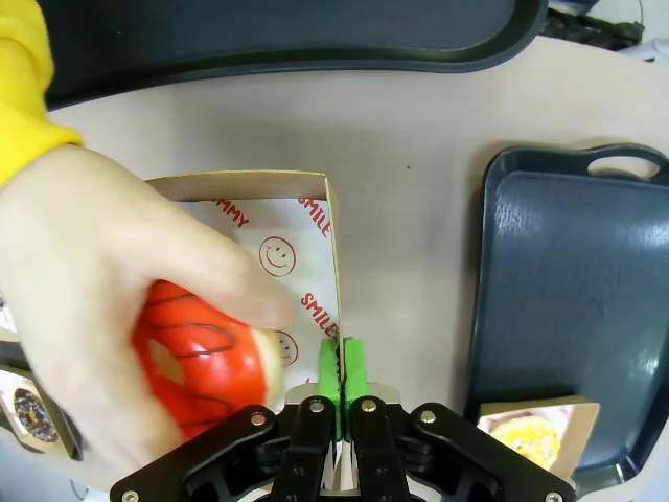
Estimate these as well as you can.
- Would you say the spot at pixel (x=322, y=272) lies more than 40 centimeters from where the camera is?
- No
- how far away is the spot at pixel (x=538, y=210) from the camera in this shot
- About 28.1 centimeters.
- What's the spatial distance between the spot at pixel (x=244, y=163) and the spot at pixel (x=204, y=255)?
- About 19.4 centimeters.
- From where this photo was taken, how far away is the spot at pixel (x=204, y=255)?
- I'd estimate 12.4 centimeters.
